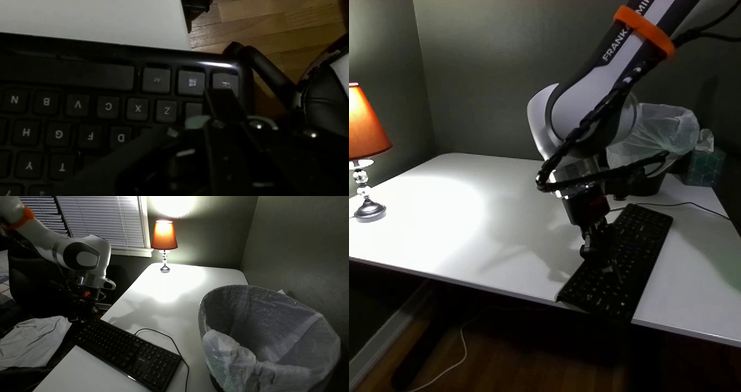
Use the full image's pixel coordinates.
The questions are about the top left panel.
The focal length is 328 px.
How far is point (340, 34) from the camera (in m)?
1.10
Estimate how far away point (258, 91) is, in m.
1.03
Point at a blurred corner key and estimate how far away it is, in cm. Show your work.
Pixel: (225, 81)
Opposite edges: (212, 80), (238, 86)
Apparent size = sqrt((238 - 212)^2 + (86 - 80)^2) = 27 px
True size: about 1.9 cm
Depth = focal length * true size / apparent size = 328 * 1.9 / 27 = 23.1 cm
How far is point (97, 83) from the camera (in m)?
0.21
